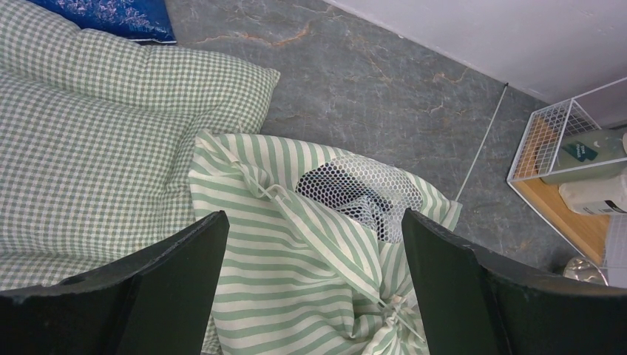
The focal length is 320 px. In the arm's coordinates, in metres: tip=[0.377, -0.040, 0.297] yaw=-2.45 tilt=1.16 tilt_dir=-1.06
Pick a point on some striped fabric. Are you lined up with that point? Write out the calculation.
Striped fabric: pixel (314, 286)
Spot straight below the gripper: (239, 240)
Offset right in the picture ≈ 0.093 m
Offset up in the picture ≈ -0.051 m
Picture right, in the arm's axes = (cos(yaw), sin(yaw)) = (cos(-2.45), sin(-2.45)) = (-0.770, -0.638)
Picture up, in the arm's axes = (-sin(yaw), cos(yaw)) = (0.638, -0.770)
Move = offset right · picture right + offset up · picture up = 0.093 · (-0.770, -0.638) + (-0.051) · (0.638, -0.770) = (-0.104, -0.020) m
Target = tip + move = (0.377, -0.040) + (-0.104, -0.020) = (0.273, -0.060) m
Distance to move = √((-0.104)² + (-0.020)²) = 0.106 m
Lined up (within 0.02 m)? 0.106 ≥ 0.02, so no
